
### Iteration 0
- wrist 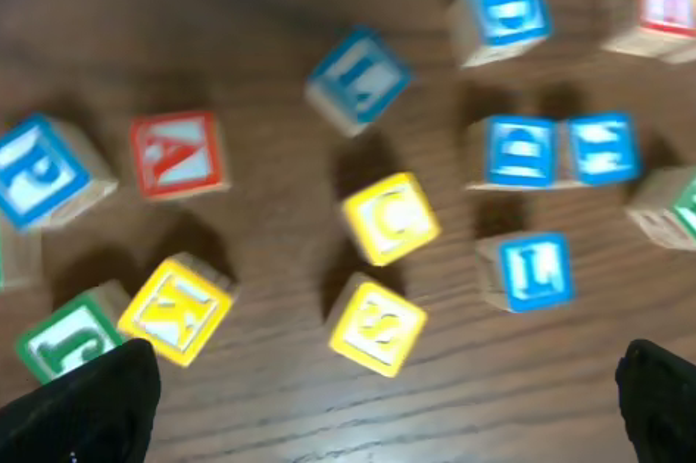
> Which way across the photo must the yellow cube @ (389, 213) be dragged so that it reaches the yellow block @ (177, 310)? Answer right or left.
left
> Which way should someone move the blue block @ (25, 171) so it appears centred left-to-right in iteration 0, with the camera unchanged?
right
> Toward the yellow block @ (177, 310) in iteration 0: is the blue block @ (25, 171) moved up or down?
down

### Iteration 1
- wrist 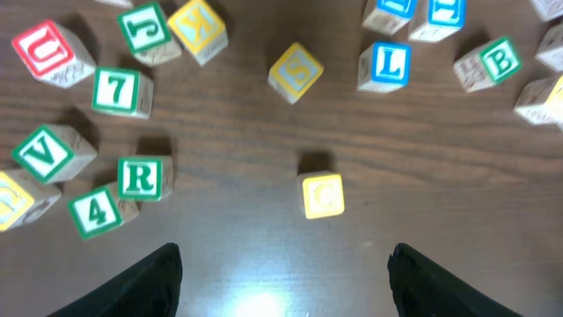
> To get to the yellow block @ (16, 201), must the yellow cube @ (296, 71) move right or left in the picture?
left
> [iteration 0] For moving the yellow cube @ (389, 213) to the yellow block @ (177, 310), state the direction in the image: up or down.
down

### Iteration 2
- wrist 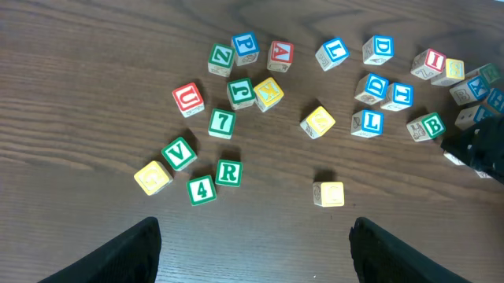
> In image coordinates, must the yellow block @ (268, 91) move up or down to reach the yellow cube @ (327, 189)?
down
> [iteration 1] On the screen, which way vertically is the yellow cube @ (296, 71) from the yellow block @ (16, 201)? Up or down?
up
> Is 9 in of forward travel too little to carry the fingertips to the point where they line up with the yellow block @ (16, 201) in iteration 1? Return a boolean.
false
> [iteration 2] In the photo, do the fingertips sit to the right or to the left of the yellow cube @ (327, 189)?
left
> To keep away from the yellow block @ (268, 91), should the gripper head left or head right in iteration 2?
left
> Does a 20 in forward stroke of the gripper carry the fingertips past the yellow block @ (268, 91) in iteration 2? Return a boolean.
true
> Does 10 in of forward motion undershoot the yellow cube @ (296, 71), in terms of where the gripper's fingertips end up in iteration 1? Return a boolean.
false
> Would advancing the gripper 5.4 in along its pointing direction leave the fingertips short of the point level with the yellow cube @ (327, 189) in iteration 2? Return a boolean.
true
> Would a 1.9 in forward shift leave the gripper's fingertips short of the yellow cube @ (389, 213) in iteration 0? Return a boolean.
true
